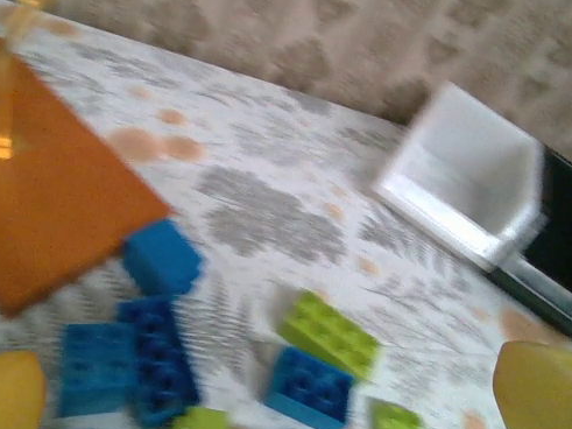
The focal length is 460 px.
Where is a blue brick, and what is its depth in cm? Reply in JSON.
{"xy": [310, 392], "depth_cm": 25.9}
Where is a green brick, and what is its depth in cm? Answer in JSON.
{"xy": [316, 328], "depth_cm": 29.3}
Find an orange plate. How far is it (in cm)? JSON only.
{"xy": [30, 219], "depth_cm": 26.7}
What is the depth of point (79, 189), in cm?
29.4
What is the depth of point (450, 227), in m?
0.40
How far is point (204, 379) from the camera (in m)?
0.26
